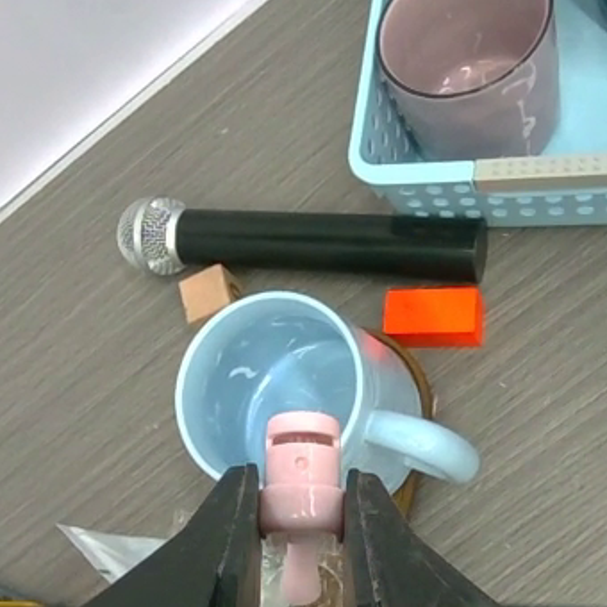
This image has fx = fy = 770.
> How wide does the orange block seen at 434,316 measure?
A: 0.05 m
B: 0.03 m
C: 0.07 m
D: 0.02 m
B
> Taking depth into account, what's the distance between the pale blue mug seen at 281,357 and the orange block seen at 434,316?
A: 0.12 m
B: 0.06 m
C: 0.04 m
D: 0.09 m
D
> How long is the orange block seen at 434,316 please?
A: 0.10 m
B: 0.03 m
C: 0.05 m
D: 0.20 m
C
